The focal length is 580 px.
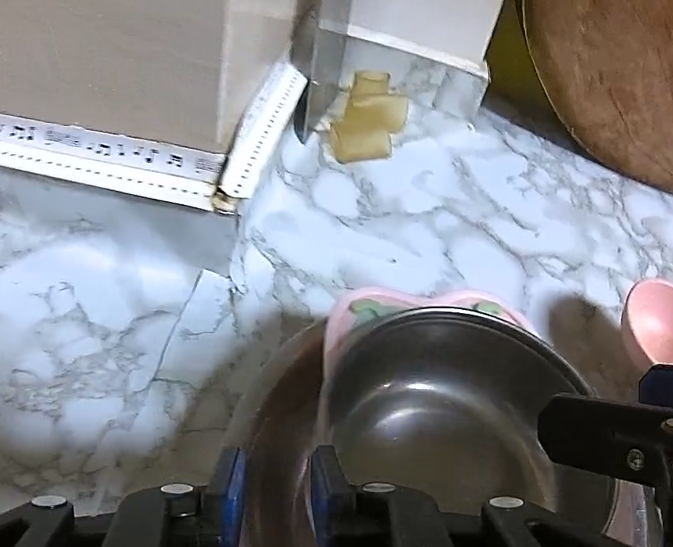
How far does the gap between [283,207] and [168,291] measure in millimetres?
103

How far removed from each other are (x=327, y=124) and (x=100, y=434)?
0.965 feet

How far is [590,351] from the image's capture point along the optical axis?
363 mm

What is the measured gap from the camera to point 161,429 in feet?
0.876

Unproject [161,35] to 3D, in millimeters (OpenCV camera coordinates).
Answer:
(-78, -111, 246)

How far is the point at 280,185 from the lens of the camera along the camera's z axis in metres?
0.402

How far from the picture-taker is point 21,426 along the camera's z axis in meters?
0.250

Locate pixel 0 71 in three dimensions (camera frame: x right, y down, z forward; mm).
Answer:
(-180, -115, 270)

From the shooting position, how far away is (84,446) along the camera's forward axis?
25.2 centimetres

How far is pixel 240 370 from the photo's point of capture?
30.0 centimetres

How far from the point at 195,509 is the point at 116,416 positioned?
18.7 cm

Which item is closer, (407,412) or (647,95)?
(407,412)

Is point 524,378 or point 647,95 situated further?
point 647,95

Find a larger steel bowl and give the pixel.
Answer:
(276, 408)

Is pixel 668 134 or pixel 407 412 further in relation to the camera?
pixel 668 134

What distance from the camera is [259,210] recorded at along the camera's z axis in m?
0.379

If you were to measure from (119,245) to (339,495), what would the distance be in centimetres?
26.0

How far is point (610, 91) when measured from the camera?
0.462 meters
